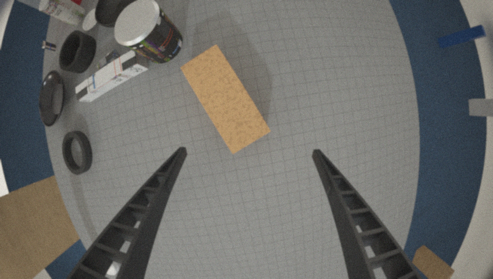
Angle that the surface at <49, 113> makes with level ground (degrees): 37
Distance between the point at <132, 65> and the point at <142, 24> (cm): 9.3
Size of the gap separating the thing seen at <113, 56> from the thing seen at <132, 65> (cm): 1.7
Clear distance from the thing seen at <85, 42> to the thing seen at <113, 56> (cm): 3.7
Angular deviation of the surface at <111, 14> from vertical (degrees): 59
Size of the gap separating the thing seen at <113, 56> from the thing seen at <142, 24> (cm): 6.7
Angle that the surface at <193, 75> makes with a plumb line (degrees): 90
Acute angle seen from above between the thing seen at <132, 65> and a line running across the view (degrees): 17
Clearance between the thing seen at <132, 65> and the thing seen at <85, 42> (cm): 4.9
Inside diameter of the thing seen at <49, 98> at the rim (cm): 13.5
